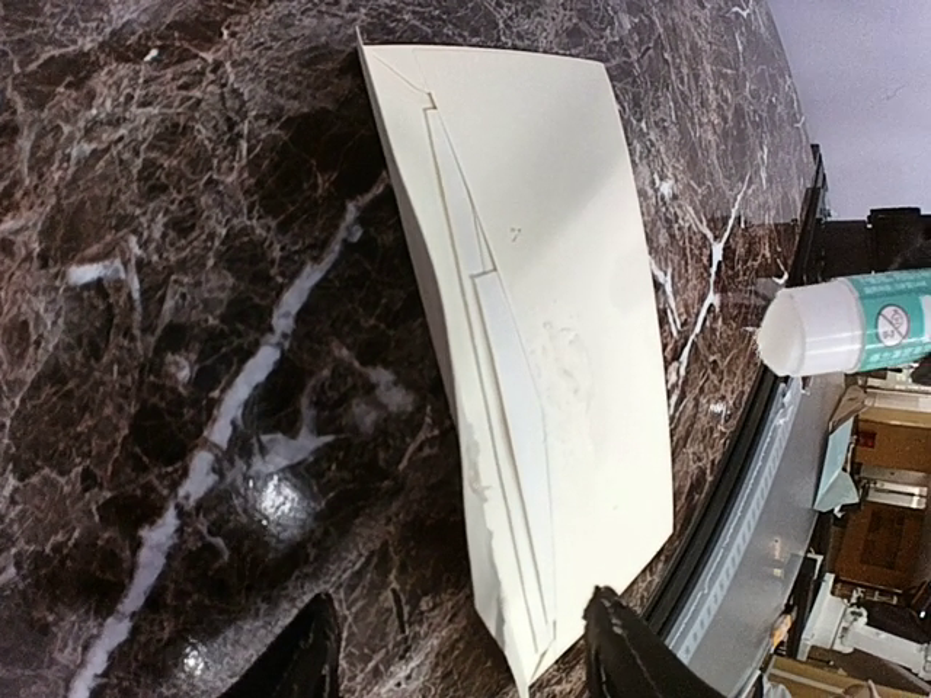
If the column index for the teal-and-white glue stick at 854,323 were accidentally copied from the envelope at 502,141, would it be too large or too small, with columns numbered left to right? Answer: Too small.
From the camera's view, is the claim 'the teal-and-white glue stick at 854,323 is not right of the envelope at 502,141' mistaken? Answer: Yes.
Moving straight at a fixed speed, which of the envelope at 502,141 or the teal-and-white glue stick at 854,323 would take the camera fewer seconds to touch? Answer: The teal-and-white glue stick.
